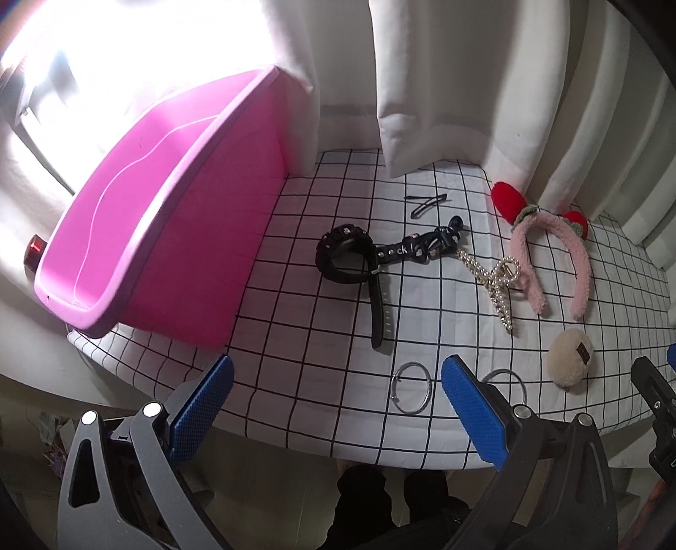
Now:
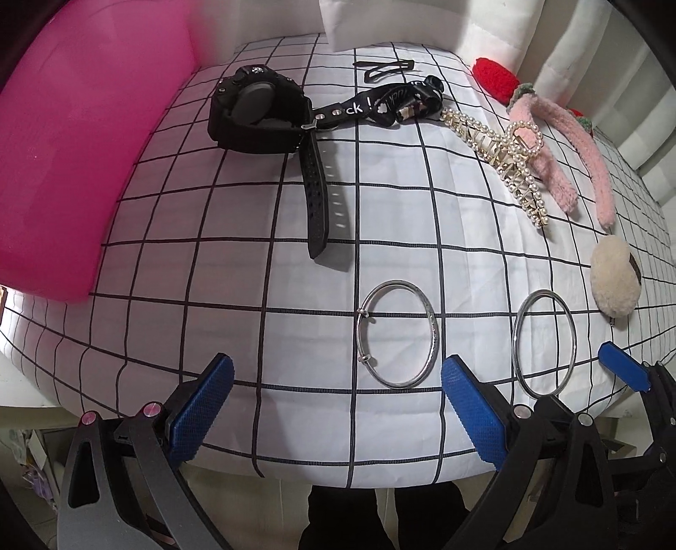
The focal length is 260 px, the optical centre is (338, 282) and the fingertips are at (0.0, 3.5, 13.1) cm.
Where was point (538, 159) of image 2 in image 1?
[521, 277]
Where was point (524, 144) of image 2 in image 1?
[508, 272]
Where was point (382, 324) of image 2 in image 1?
[403, 382]
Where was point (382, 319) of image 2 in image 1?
[404, 380]
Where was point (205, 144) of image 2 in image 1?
[307, 261]
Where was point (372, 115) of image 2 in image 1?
[412, 256]
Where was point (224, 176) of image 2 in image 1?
[323, 290]
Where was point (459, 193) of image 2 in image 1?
[457, 311]
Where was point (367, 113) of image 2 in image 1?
[410, 254]
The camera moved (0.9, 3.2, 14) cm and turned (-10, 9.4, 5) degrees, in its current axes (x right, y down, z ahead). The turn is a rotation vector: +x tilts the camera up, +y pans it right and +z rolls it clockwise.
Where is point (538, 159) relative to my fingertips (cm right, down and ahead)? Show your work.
Same point in image 1: (521, 277)
Lens distortion: too large to triangulate
Estimated depth ≈ 15.4 cm
Right of the camera ≈ 17.2 cm
Down from the camera ≈ -10.5 cm
From the fingertips = (right, down, depth) - fingertips = (17.2, -10.5, 15.4) - (0.0, 3.5, 13.1) = (17.2, -14.0, 2.3) cm
Would the fingertips close on that exact spot? no
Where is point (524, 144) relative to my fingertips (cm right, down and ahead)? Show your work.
Same point in image 1: (508, 272)
Lens distortion: too large to triangulate
Estimated depth ≈ 14.2 cm
Right of the camera ≈ 14.6 cm
Down from the camera ≈ -10.8 cm
From the fingertips = (right, down, depth) - fingertips = (14.6, -10.8, 14.2) - (0.0, 3.5, 13.1) = (14.6, -14.3, 1.1) cm
Would the fingertips close on that exact spot? no
